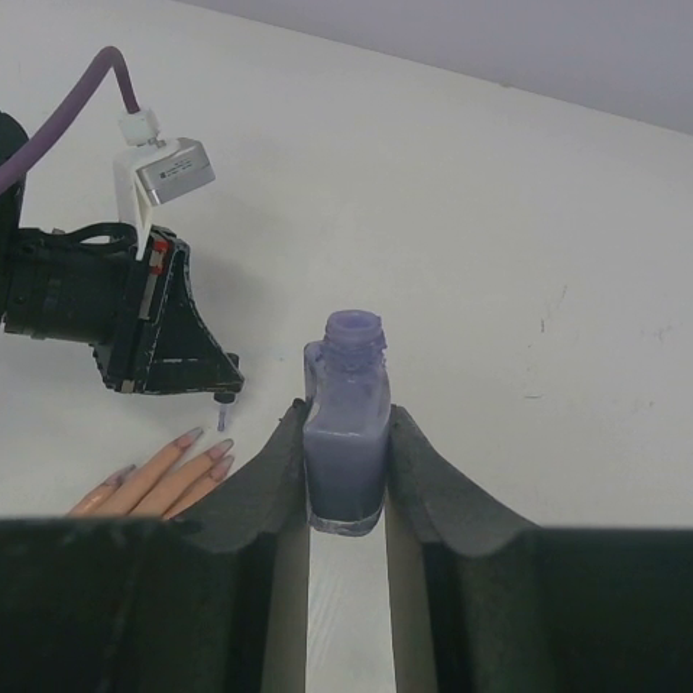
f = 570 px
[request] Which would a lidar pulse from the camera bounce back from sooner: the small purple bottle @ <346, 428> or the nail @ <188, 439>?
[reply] the small purple bottle
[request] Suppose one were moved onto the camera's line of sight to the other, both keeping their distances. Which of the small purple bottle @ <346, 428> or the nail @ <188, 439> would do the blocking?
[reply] the small purple bottle
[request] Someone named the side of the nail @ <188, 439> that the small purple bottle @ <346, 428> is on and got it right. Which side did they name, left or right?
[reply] right
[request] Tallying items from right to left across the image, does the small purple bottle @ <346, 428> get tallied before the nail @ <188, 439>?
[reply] yes
